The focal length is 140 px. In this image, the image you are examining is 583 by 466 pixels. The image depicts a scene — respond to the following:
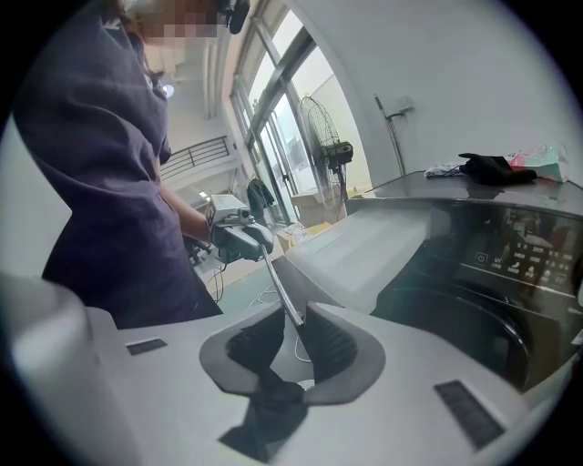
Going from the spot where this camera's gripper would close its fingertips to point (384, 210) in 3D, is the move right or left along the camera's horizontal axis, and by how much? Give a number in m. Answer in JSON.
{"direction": "right", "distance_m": 0.203}

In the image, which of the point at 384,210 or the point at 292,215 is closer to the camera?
the point at 384,210

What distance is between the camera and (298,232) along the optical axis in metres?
1.296

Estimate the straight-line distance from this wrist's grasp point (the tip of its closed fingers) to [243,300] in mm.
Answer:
1651

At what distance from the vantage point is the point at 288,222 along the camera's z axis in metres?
3.397

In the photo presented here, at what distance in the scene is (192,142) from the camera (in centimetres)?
360.5

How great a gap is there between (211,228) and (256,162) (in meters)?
4.079

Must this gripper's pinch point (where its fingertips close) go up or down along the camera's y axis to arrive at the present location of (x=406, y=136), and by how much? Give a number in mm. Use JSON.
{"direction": "up", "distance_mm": 652}

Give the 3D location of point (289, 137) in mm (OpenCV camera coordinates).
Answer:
(-73, -1632, 2040)

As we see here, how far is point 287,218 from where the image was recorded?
3364mm

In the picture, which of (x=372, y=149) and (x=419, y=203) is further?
(x=372, y=149)

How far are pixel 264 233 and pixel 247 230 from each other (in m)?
0.048

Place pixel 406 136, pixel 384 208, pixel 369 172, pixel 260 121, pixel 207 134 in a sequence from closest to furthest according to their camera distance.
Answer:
pixel 384 208, pixel 406 136, pixel 369 172, pixel 260 121, pixel 207 134

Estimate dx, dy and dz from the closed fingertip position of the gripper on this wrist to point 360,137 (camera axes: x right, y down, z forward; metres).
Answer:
(0.494, -0.760, 0.718)

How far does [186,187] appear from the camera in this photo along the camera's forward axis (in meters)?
4.033

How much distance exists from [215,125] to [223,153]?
3.865ft

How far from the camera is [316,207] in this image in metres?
1.384

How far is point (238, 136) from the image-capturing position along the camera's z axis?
3.414m

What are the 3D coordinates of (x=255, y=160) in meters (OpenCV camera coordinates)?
(-1.113, -2.168, 3.672)

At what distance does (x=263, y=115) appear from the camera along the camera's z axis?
86.19 inches

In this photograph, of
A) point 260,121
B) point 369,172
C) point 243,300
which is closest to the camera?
point 369,172

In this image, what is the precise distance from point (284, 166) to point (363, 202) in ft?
8.409

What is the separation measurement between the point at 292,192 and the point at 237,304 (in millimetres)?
2164

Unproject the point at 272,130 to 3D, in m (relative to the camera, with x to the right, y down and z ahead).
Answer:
(-0.399, -2.008, 2.269)

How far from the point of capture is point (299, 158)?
208.1 centimetres

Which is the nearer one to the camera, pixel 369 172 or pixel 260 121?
pixel 369 172

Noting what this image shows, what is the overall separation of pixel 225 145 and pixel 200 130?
3.582ft
